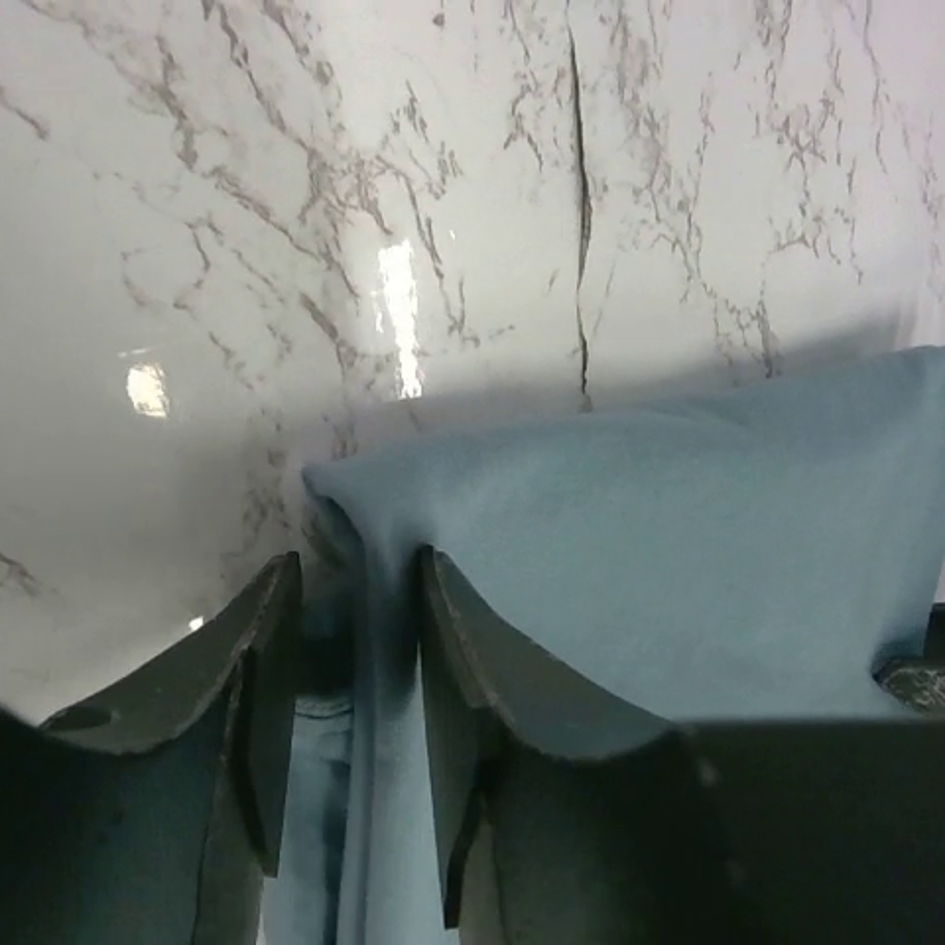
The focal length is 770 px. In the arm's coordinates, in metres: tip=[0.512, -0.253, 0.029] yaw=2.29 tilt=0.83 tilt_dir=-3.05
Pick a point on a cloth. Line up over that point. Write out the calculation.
Cloth: at (723, 556)
Spot straight below the gripper: (357, 572)
Error right in the image ≈ 0.114 m
Error up in the image ≈ -0.019 m (as if seen from straight overhead; perspective puts the point's pixel above the landing spot)
Image right, in the arm's axes = (cos(yaw), sin(yaw)) = (cos(2.29), sin(2.29)) = (-0.659, 0.752)
Image up, in the arm's axes = (-sin(yaw), cos(yaw)) = (-0.752, -0.659)
Move = error right × image right + error up × image up = 0.114 × (-0.659, 0.752) + (-0.019) × (-0.752, -0.659) = (-0.061, 0.098) m
Target = tip + move = (0.512, -0.253) + (-0.061, 0.098) = (0.451, -0.155) m
Length of the move = √((-0.061)² + 0.098²) = 0.115 m
Already lined up (within 0.02 m)? 0.115 ≥ 0.02, so no
